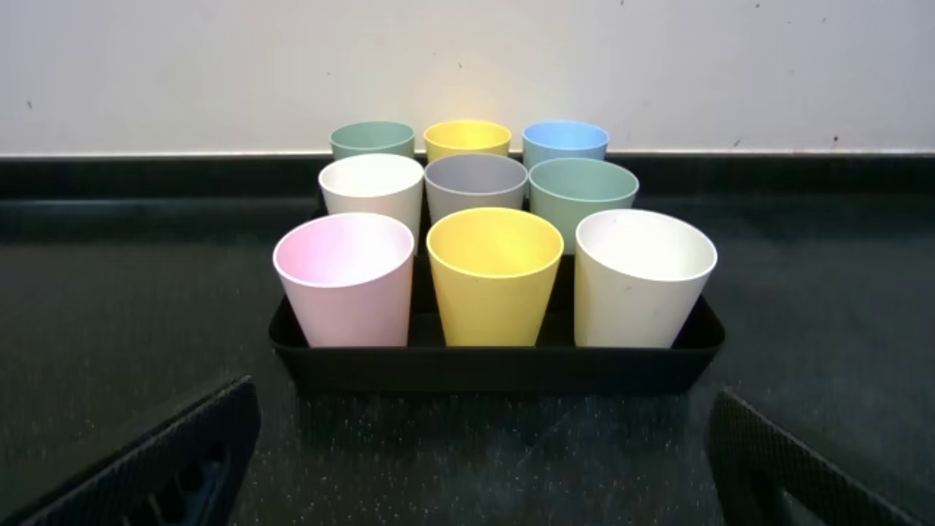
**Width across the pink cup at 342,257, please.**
2.6 inches.

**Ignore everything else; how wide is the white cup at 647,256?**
2.5 inches.

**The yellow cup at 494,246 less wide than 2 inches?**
No.

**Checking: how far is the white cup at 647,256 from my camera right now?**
11.3 inches.

